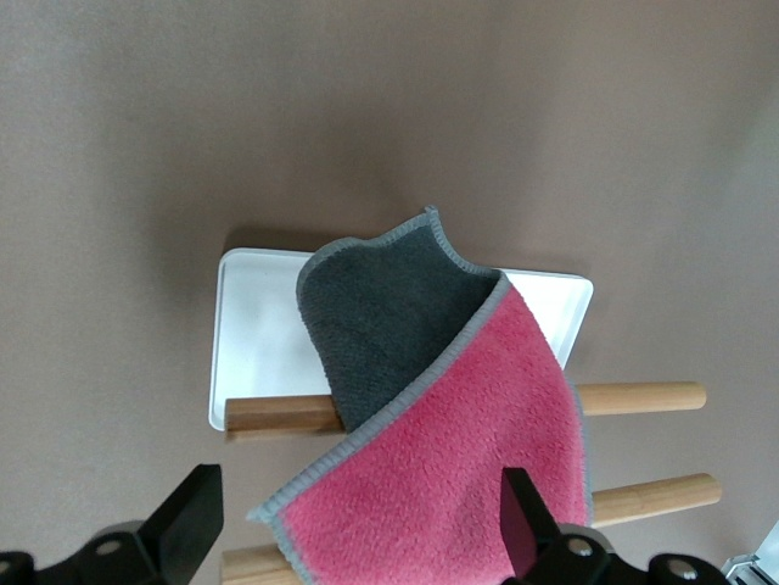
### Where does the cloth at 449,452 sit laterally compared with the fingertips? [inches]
Close to 1.2 in to the right.

